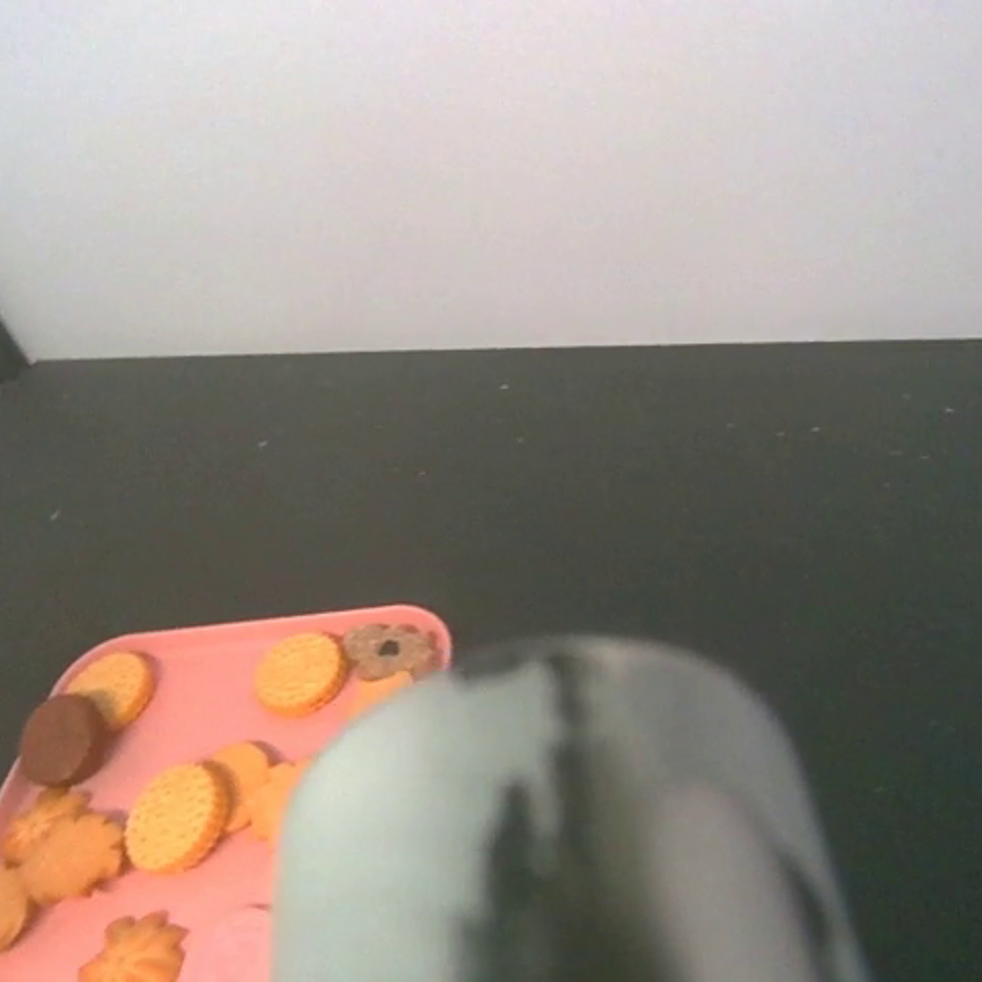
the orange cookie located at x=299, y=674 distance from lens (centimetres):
43.6
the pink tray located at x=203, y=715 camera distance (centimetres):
44.4
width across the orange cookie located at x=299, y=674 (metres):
0.046
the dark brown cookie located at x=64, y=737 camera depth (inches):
16.7
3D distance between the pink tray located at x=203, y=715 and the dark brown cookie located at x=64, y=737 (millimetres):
64
